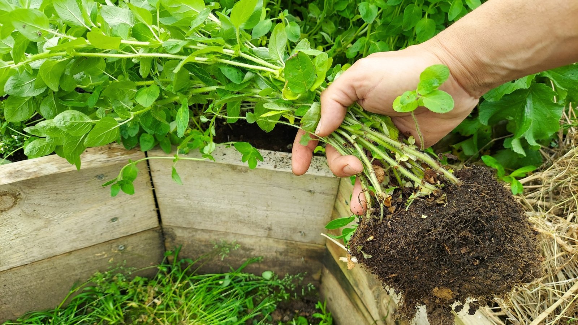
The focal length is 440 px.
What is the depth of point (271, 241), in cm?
71.7
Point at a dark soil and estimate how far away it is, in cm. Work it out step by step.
Location: (452, 246)
Opposite edges: (358, 260), (537, 232)
Apparent size = sqrt((537 - 358)**2 + (260 - 232)**2) = 181 px
True size ~ 16.0 cm
Distance from the camera = focal length * true size / apparent size = 440 * 16.0 / 181 = 38.9 cm
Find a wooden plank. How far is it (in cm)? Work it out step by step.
Location: (247, 195)
Opposite edges: (155, 188), (333, 202)
Apparent size = sqrt((333 - 155)**2 + (202 - 188)**2) = 179 px
True size ~ 26.3 cm
Distance from the camera = focal length * true size / apparent size = 440 * 26.3 / 179 = 64.6 cm
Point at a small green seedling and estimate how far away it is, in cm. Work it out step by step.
Location: (426, 95)
Opposite edges: (412, 117), (447, 68)
Apparent size = sqrt((447 - 412)**2 + (117 - 68)**2) = 60 px
True size ~ 4.9 cm
Distance from the camera = focal length * true size / apparent size = 440 * 4.9 / 60 = 35.9 cm
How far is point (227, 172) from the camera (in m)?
0.620
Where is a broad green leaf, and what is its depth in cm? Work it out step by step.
Location: (525, 113)
Opposite edges: (479, 110), (561, 114)
Apparent size = sqrt((561 - 479)**2 + (114 - 110)**2) = 82 px
True size ~ 10.3 cm
Distance from the camera = focal length * true size / apparent size = 440 * 10.3 / 82 = 55.3 cm
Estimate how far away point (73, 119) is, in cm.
42.3
